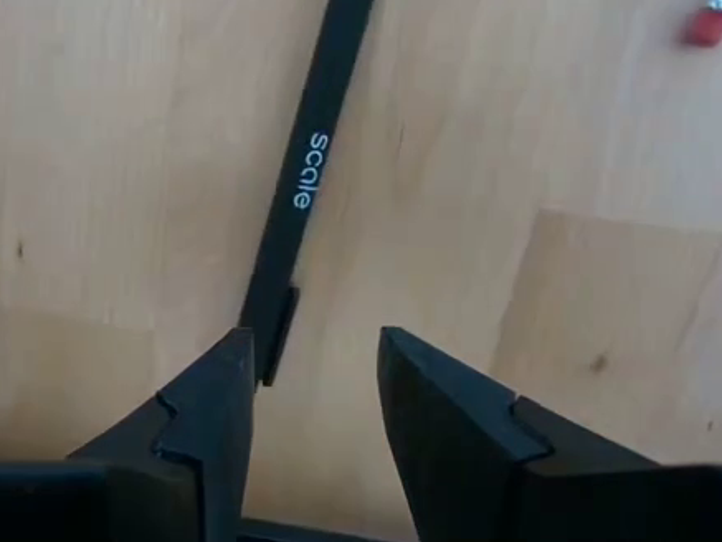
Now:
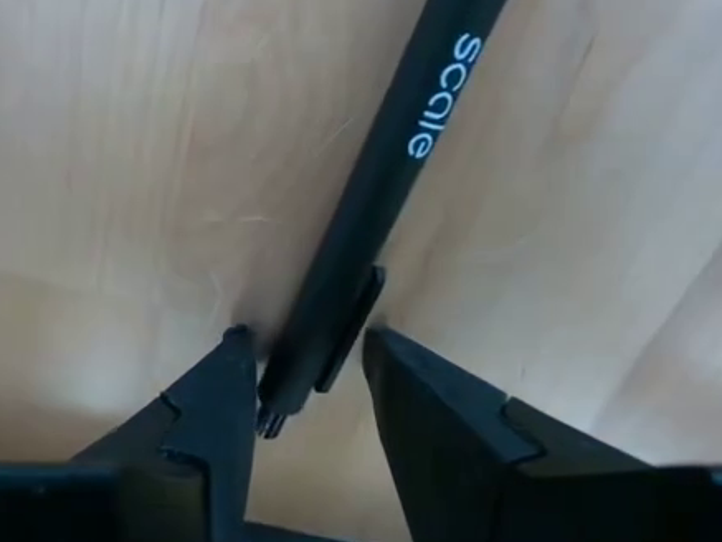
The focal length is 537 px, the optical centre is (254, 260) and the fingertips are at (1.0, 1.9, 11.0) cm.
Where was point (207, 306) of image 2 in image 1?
[187, 327]
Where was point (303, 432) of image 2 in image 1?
[265, 429]
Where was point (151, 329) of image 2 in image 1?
[149, 351]
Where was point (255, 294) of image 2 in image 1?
[218, 316]
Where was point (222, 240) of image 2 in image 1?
[193, 276]
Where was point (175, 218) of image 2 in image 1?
[161, 263]
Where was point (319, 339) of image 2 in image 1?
[262, 343]
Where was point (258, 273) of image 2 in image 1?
[219, 299]
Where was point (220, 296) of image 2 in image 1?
[195, 319]
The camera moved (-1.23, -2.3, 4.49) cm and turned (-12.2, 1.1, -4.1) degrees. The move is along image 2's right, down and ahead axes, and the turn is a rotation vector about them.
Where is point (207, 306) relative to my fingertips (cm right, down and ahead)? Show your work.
Match in image 1: (187, 327)
Lens distortion: small
Without the rotation = (187, 327) rotated by (12.2, -1.1, 4.1) degrees = (176, 207)
Shift in y = 207 - 306 = -99 px
Pixels from centre = 207 - 260 = -53 px
Depth = (focal length * move down - pixels from centre * move ahead) / shift = (537 * (-2.3) - (-53) * 4.49) / (-99) = (-1235.1 - (-237.97)) / (-99) = -997.13 / (-99) = 10.1 cm
Right of the camera = (x - centre x) * depth / focal length = (207 - 254) * 10.1 / 537 = -0.9 cm
Down from the camera = (y - centre y) * depth / focal length = (306 - 260) * 10.1 / 537 = 0.9 cm
Offset = (right, down, depth) - fingertips = (-0.9, 0.9, 10.1) - (1.0, 1.9, 11.0) = (-1.9, -1.0, -0.9) cm
Between the fingers? maybe
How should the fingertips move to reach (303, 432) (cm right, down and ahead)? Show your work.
Match in image 1: (265, 429)
Lens distortion: small
Without the rotation = (265, 429) rotated by (12.2, -1.1, 4.1) degrees = (247, 310)
Shift in y = 310 - 432 = -122 px
Pixels from centre = 310 - 260 = 50 px
Depth = (focal length * move down - pixels from centre * move ahead) / shift = (537 * (-2.3) - 50 * 4.49) / (-122) = (-1235.1 - 224.5) / (-122) = -1459.6 / (-122) = 12.0 cm
Right of the camera = (x - centre x) * depth / focal length = (303 - 254) * 12.0 / 537 = 1.1 cm
Down from the camera = (y - centre y) * depth / focal length = (432 - 260) * 12.0 / 537 = 3.8 cm
Offset = (right, down, depth) - fingertips = (1.1, 3.8, 12.0) - (1.0, 1.9, 11.0) = (0.1, 1.9, 1.0) cm
Between the fingers? no
